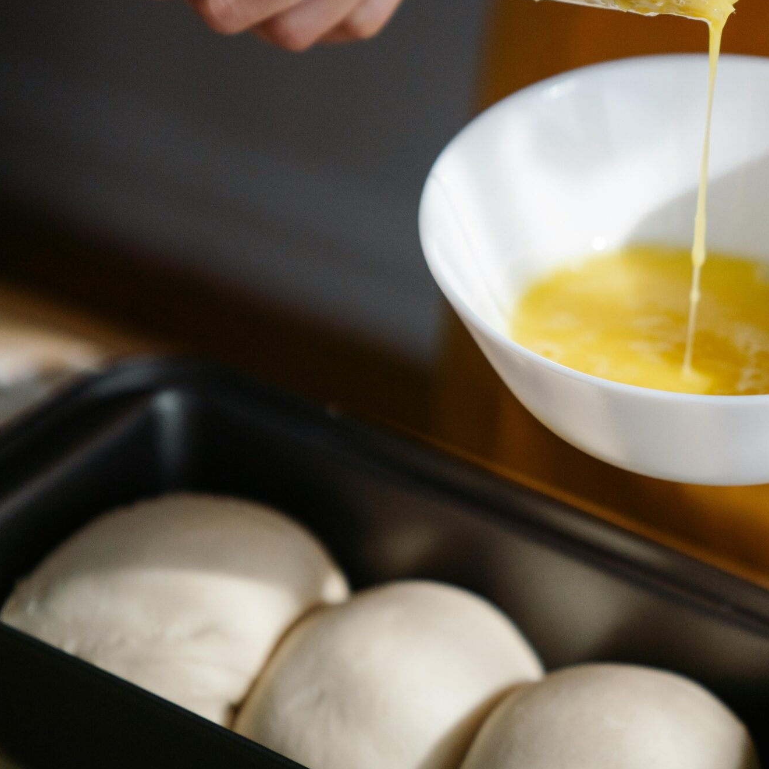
max dimension of the dough ball at (178, 595)	10.3 centimetres
distance camera to the dough ball at (178, 595)	63.7 centimetres
